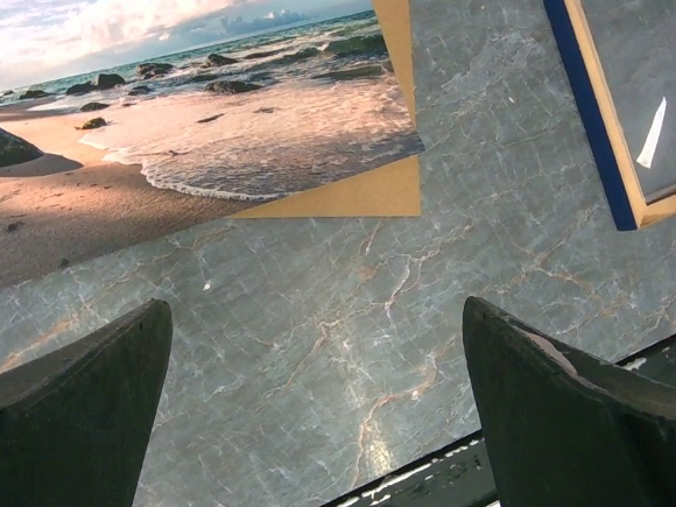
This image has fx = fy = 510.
### Can you see whether the point at 410,128 or the point at 35,474 is farther from the camera?
the point at 410,128

### how far is it the point at 150,143 to the point at 35,474
25.9 centimetres

### Kindly provide the distance between the point at 275,401 and the point at 198,208.
13.3 centimetres

### If I'm looking through this camera, how far away is the point at 275,401?
32.4 centimetres

### How far away from the viewer does the point at 150,143 sit?
30.5 centimetres

